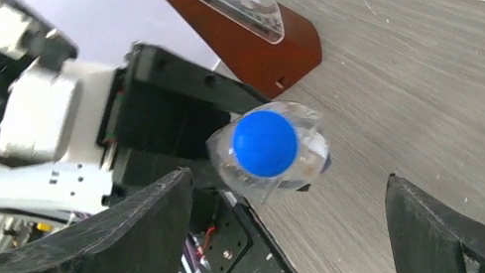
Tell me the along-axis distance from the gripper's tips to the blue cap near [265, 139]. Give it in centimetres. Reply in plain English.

The gripper's remaining advance to be level with the blue cap near [265, 139] is 3.5 centimetres.

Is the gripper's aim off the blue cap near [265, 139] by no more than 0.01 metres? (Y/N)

N

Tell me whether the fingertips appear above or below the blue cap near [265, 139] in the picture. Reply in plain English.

The fingertips appear below the blue cap near [265, 139] in the picture.

